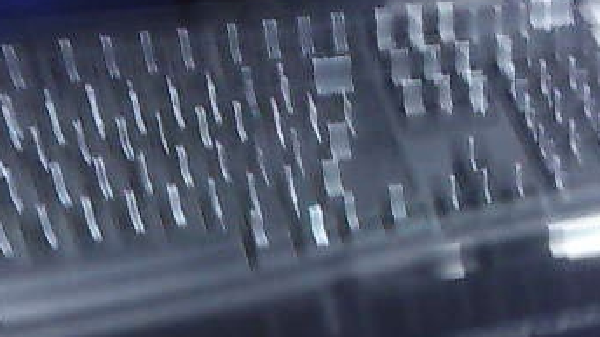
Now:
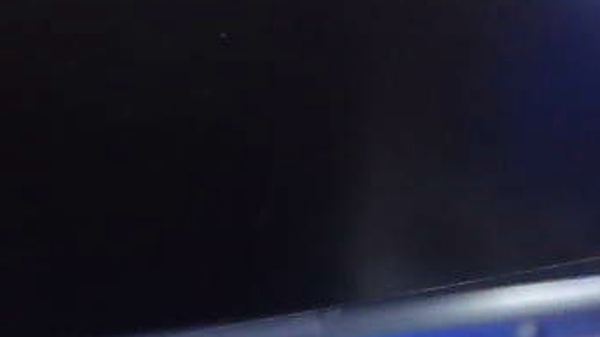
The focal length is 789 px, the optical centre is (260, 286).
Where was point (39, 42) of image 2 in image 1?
out of view
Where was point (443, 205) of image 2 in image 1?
out of view
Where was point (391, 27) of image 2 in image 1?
out of view
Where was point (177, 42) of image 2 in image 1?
out of view
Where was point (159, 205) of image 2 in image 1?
out of view
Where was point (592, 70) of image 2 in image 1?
out of view
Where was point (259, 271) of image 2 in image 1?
out of view
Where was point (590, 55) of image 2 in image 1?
out of view
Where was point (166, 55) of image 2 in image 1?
out of view
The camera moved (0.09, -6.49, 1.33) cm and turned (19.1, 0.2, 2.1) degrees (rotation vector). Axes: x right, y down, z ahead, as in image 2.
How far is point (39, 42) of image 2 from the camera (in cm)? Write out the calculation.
Match in image 1: out of view, so can't triangulate
Depth ≈ 26.4 cm
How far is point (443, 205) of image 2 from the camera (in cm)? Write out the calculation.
Match in image 1: out of view, so can't triangulate
Depth ≈ 37.7 cm
